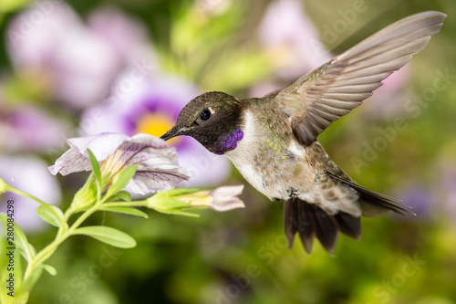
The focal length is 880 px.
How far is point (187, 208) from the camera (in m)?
0.268
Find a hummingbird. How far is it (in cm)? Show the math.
Pixel: (298, 126)
Edges: (252, 183), (443, 14)
Apparent size = sqrt((443 - 252)**2 + (183 - 14)**2) = 255 px
Physical size ~ 8.1 cm
Depth = focal length * physical size / apparent size = 880 * 8.1 / 255 = 28.0 cm
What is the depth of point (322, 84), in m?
0.279
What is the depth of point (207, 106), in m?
0.253
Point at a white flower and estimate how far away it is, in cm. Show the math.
Pixel: (124, 157)
Edges: (66, 152), (184, 172)
Apparent size = sqrt((184 - 66)**2 + (172 - 152)**2) = 120 px
Physical size ~ 3.5 cm
Depth = focal length * physical size / apparent size = 880 * 3.5 / 120 = 25.7 cm
